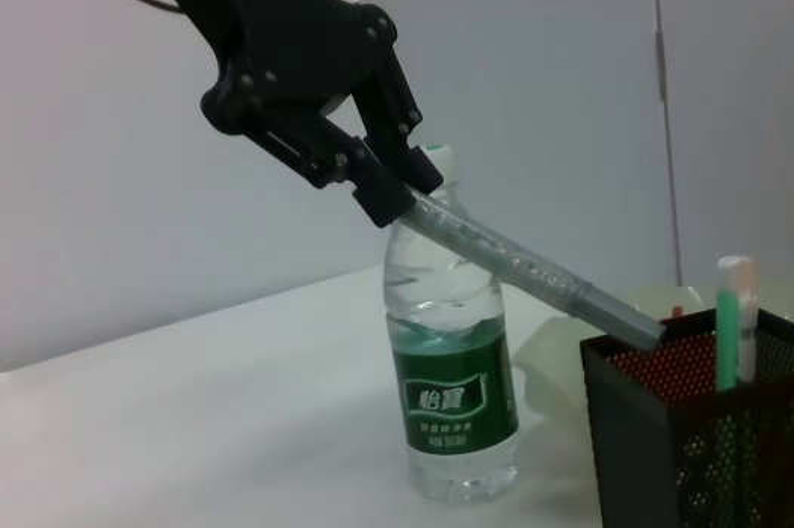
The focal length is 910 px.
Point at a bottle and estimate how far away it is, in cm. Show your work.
Pixel: (444, 303)
Opposite edges: (396, 366), (507, 352)
Size in the image = √((507 - 396)² + (366 - 352)²) = 112 px
Real size ≈ 5.6 cm
Depth = focal length · real size / size in the image = 910 · 5.6 / 112 = 45.5 cm
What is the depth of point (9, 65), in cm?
79.3
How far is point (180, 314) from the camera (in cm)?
90.1
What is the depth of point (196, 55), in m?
0.871
